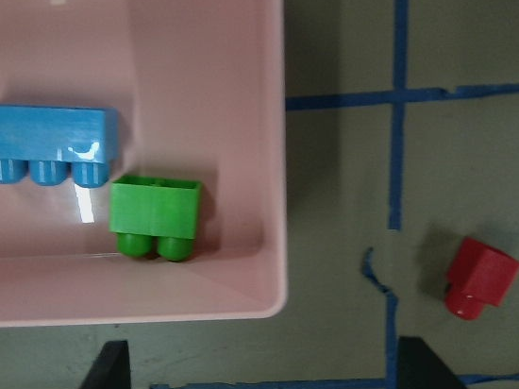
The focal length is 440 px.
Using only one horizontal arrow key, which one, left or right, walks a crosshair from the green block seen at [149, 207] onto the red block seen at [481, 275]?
Right
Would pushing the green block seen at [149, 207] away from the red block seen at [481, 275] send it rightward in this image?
No
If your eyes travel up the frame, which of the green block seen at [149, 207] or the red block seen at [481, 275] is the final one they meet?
The green block
